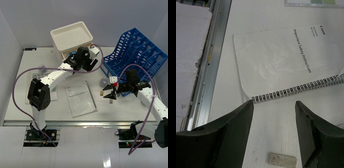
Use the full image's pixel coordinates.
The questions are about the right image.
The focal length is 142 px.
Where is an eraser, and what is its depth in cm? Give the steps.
Location: (282, 160)
Edge pixels: (269, 158), (296, 163)
Span in the image = √((296 − 269)² + (163 − 158)²) = 27 px
Actual span ≈ 5.5 cm
Distance from the camera = focal length × actual span ÷ span in the image = 142 × 5.5 ÷ 27 = 28.9 cm
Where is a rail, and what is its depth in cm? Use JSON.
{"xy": [211, 65], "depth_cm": 33.3}
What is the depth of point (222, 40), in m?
0.35
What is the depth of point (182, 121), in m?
0.28
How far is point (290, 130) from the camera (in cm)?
30.4
